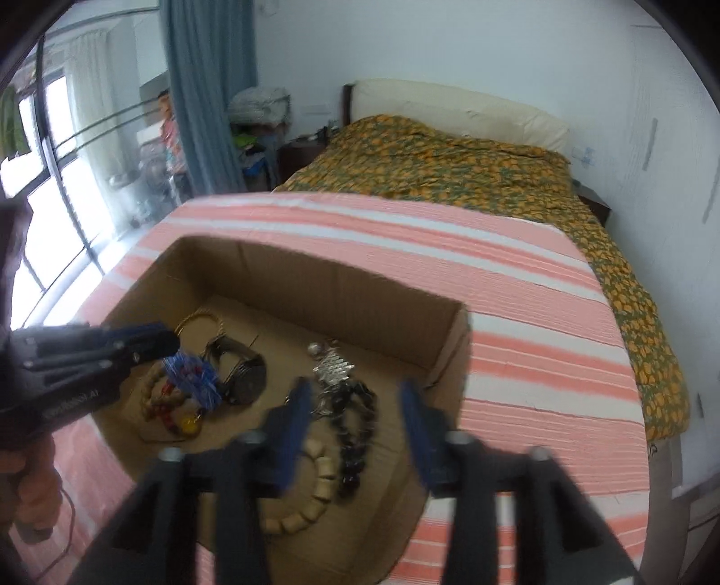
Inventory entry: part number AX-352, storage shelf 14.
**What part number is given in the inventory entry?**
The part number is AX-352.

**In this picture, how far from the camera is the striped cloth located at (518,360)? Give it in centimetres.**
24.6 cm

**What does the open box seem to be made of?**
It seems to be made of brown cardboard.

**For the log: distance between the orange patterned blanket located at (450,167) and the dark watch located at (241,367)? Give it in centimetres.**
166.3 cm

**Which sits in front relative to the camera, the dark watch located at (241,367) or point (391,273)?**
the dark watch located at (241,367)

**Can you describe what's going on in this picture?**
An open box holding bracelets, a watch and other small accessories sits on a pink and white striped cloth in a bedroom. Dark gripper jaws reach in from the bottom edge, and another gripper is held at the left. Behind them are a bed with a patterned cover, a blue curtain and a bright glass door or window.

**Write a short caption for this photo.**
Grippers over a box of accessories in a bedroom

